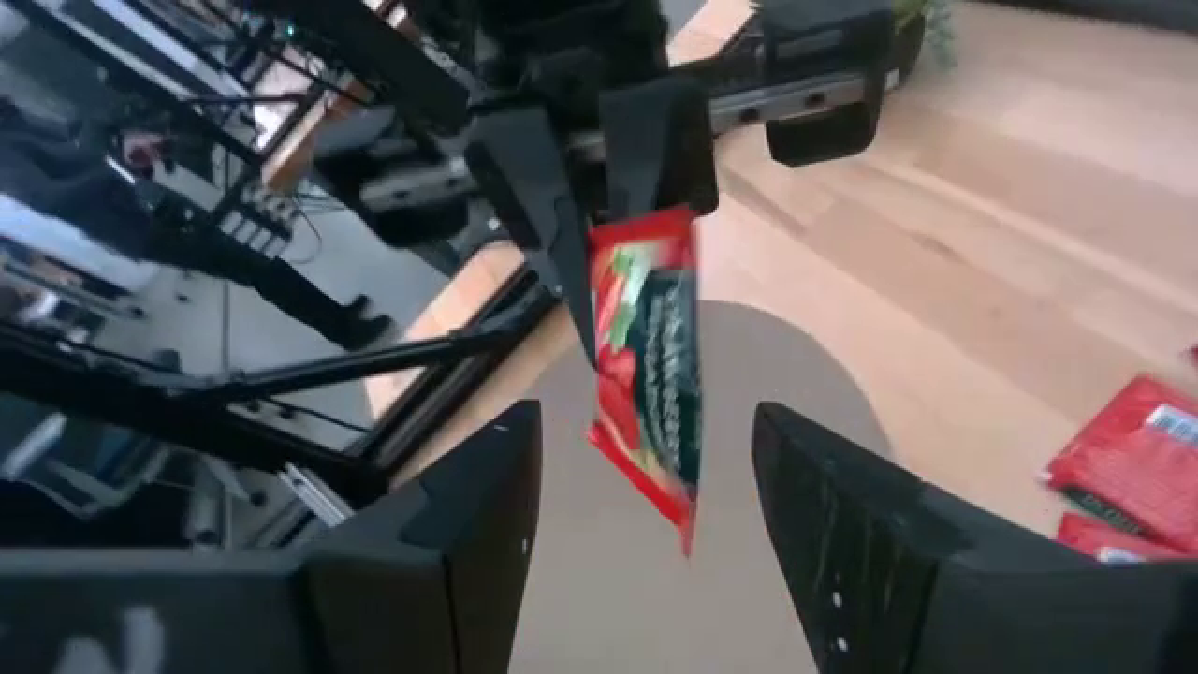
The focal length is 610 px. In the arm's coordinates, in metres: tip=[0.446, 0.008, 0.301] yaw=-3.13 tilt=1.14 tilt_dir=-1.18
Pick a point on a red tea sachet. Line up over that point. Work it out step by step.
Red tea sachet: at (648, 375)
Where the gripper would land: (1004, 667)
Gap right in the picture ≈ -0.007 m
Gap up in the picture ≈ 0.022 m
Picture right, in the arm's axes = (cos(yaw), sin(yaw)) = (cos(-3.13), sin(-3.13)) = (-1.000, -0.012)
Picture up, in the arm's axes = (-sin(yaw), cos(yaw)) = (0.012, -1.000)
Move = gap right × picture right + gap up × picture up = -0.007 × (-1.000, -0.012) + 0.022 × (0.012, -1.000) = (0.007, -0.022) m
Goal = tip + move = (0.446, 0.008) + (0.007, -0.022) = (0.453, -0.014) m
Distance to move = √(0.007² + (-0.022)²) = 0.023 m
Lined up to begin with (within 0.02 m)? 0.023 ≥ 0.02, so no
